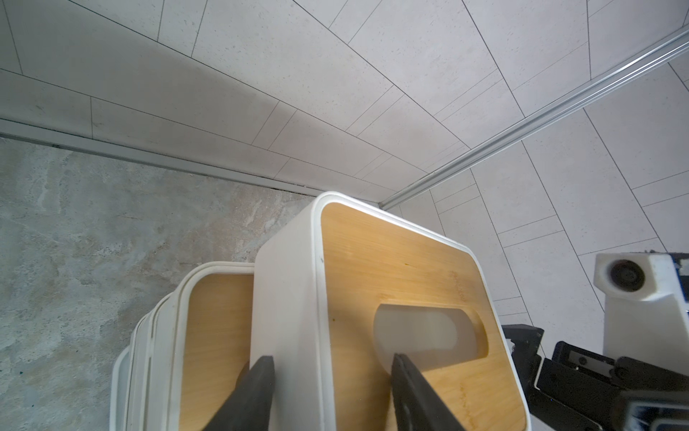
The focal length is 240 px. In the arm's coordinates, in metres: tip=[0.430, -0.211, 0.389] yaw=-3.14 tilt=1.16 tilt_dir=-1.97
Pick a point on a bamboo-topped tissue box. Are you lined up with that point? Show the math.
Bamboo-topped tissue box: at (391, 269)
Going straight down, the gripper lands at: (334, 363)
Gap right in the picture ≈ 0.025 m
Gap up in the picture ≈ 0.039 m
Picture right, in the arm's axes = (cos(yaw), sin(yaw)) = (cos(-3.14), sin(-3.14)) = (-1.000, -0.002)
Picture up, in the arm's axes = (-sin(yaw), cos(yaw)) = (0.002, -1.000)
Move = gap right * picture right + gap up * picture up = 0.025 * (-1.000, -0.002) + 0.039 * (0.002, -1.000) = (-0.025, -0.039) m
Goal = tip + move = (0.430, -0.211) + (-0.025, -0.039) = (0.405, -0.250) m
Distance to move = sqrt((-0.025)^2 + (-0.039)^2) = 0.046 m
Lined up (within 0.02 m)? 0.046 >= 0.02, so no
